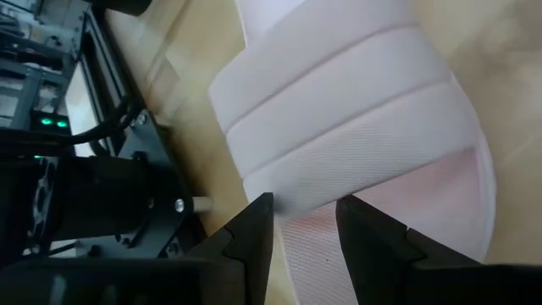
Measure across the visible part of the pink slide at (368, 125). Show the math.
True size: about 9.8 cm
Edge pixels: (240, 175), (463, 90)
Size in pixels = sqrt((463 - 240)^2 + (175 - 90)^2) = 239 px
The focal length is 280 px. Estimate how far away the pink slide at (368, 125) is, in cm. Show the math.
Depth = focal length * true size / size in pixels = 280 * 9.8 / 239 = 11.5 cm
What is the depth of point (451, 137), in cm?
9.5
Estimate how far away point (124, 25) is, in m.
0.327
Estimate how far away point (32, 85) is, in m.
2.544
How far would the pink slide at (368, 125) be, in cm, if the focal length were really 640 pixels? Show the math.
Depth = focal length * true size / size in pixels = 640 * 9.8 / 239 = 26.2 cm
